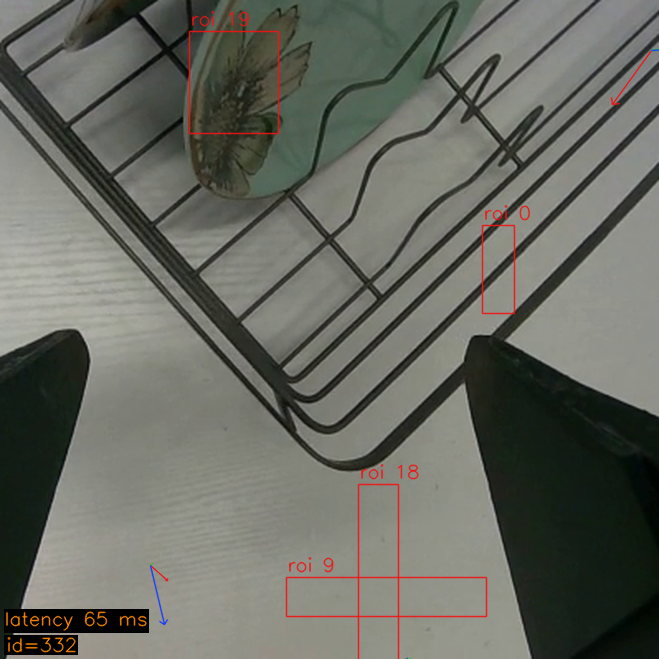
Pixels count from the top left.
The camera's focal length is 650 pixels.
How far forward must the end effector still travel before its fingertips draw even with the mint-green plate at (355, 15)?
Around 15.6cm.
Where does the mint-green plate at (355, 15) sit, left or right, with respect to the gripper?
Right.
